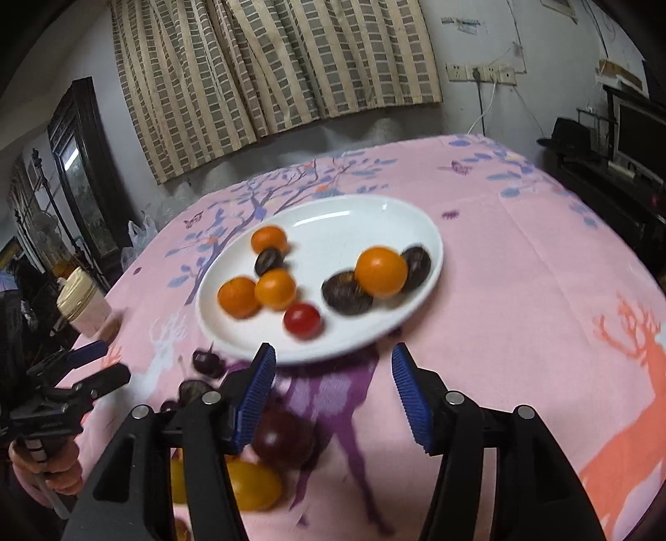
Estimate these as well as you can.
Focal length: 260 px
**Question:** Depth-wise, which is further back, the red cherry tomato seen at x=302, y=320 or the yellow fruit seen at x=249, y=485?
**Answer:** The red cherry tomato

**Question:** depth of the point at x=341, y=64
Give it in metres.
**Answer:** About 0.697 m

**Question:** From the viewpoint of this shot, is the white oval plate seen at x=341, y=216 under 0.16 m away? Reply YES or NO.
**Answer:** NO

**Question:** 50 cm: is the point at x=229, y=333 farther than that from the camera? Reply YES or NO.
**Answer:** NO

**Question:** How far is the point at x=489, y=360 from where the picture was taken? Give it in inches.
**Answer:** About 5.9 in

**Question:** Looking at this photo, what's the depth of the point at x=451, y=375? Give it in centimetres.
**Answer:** About 15.3 cm

